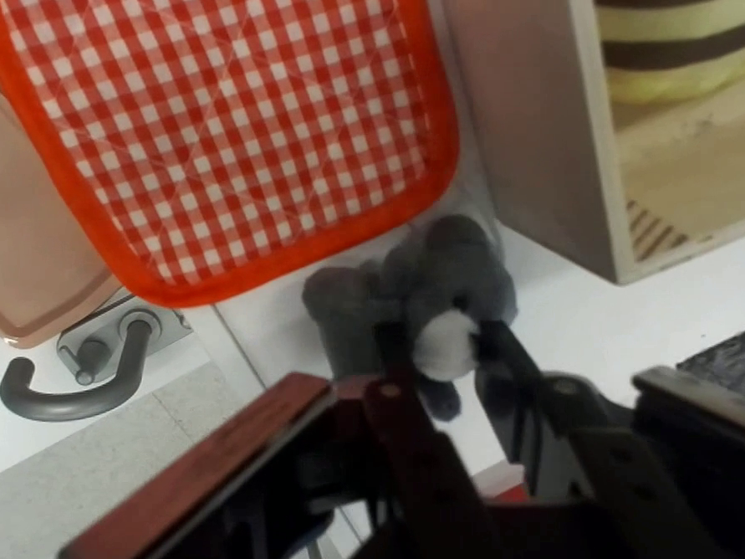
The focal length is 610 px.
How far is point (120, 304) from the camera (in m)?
0.557
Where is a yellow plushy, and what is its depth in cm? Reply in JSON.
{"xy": [691, 45], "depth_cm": 13.1}
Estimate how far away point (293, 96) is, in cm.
16.4
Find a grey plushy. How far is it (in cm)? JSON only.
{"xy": [423, 288], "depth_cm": 16.6}
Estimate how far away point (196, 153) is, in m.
0.164
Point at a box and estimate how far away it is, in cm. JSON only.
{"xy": [544, 125], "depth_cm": 14.0}
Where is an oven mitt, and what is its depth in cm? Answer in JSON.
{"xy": [222, 135], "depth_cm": 16.3}
